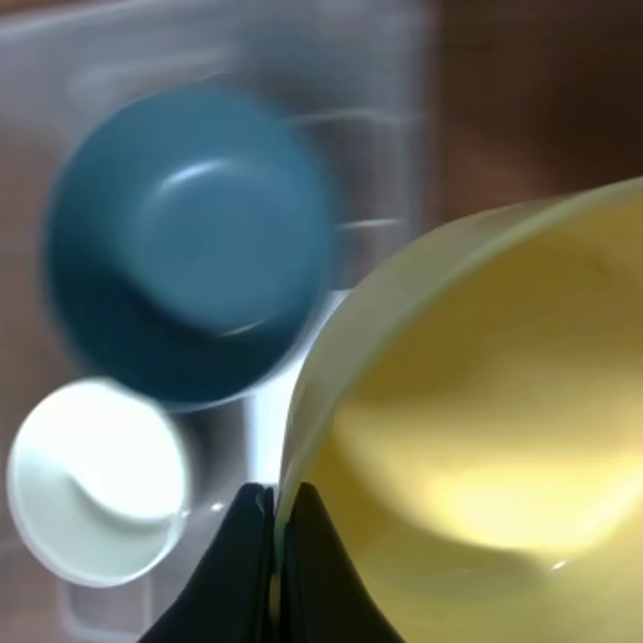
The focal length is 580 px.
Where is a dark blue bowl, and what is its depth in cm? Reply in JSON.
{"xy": [192, 252], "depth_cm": 36.5}
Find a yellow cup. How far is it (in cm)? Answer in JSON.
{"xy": [568, 436], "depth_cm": 14.1}
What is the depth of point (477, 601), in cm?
13.8
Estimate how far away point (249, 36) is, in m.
0.39
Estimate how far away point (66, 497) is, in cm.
38.3
